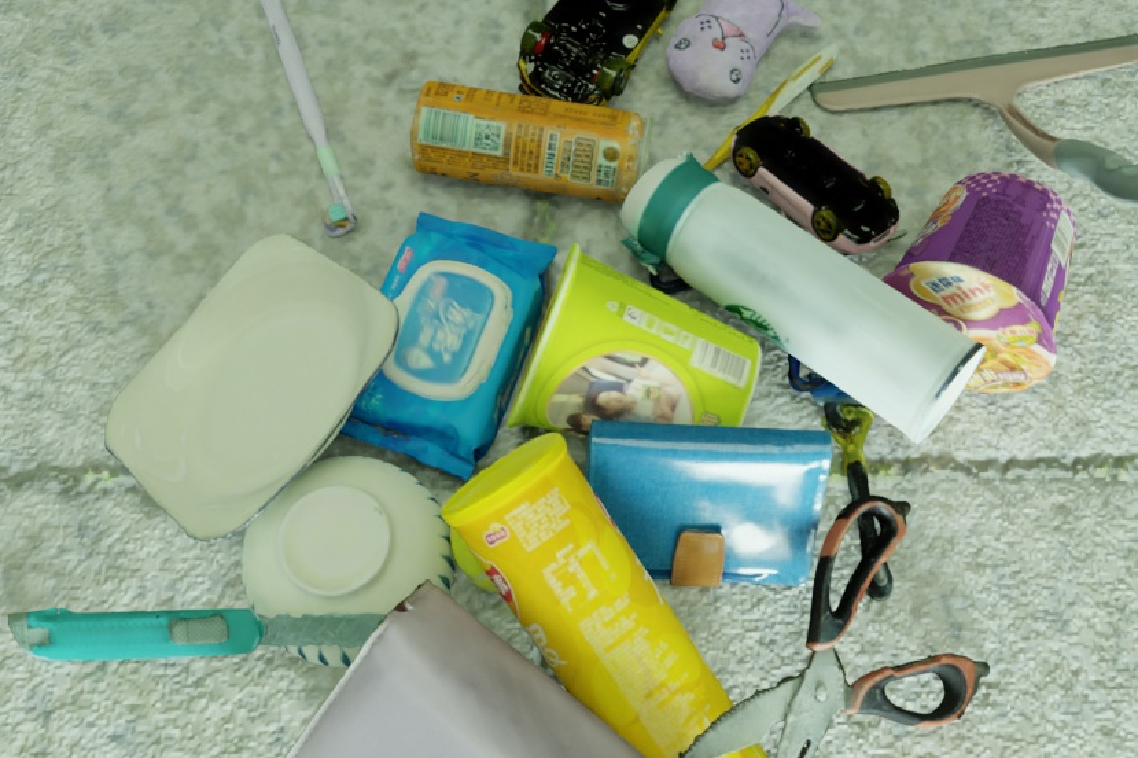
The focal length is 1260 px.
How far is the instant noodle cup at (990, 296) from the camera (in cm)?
76.3
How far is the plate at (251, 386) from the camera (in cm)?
70.3
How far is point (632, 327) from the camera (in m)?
0.67
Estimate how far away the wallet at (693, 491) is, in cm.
69.8
